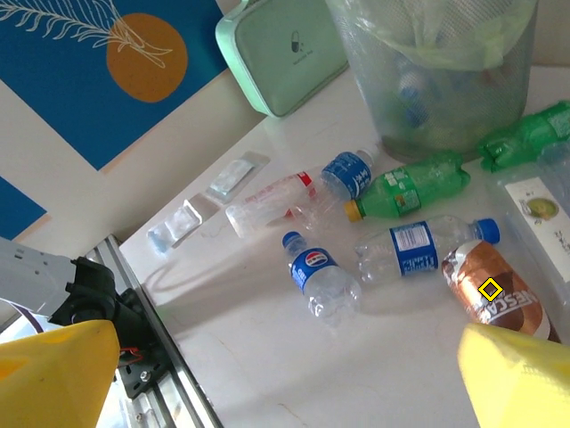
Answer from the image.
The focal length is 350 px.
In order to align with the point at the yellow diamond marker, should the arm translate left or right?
right

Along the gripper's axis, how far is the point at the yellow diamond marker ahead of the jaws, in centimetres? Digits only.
18.4

